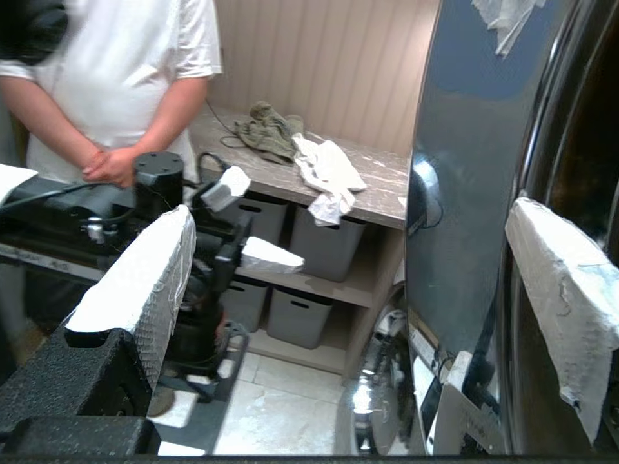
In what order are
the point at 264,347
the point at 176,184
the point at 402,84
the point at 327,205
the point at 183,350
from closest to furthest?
the point at 176,184
the point at 183,350
the point at 327,205
the point at 402,84
the point at 264,347

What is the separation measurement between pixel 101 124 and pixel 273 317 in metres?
0.99

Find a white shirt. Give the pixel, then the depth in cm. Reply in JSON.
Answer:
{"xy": [108, 71], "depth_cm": 96.5}

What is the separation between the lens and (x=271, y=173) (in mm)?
1315

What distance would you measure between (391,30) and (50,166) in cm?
111.5

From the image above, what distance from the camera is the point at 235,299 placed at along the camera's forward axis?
166.9 cm

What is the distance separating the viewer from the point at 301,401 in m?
1.62

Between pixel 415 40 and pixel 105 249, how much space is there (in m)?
1.27

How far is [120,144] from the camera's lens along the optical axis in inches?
40.57

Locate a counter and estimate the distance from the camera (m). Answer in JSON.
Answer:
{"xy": [380, 191], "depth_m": 1.350}

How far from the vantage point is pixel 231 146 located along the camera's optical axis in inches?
54.72

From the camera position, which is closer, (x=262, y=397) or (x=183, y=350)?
(x=183, y=350)

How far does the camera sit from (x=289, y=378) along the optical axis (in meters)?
1.69

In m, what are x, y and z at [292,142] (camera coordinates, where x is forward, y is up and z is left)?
(1.412, 0.300, 0.058)

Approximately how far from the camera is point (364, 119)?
1.58 m

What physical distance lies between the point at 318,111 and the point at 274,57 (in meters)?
0.25

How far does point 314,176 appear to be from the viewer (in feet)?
4.25

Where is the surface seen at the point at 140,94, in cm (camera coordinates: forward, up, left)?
(100.7, 32.8, 40.3)
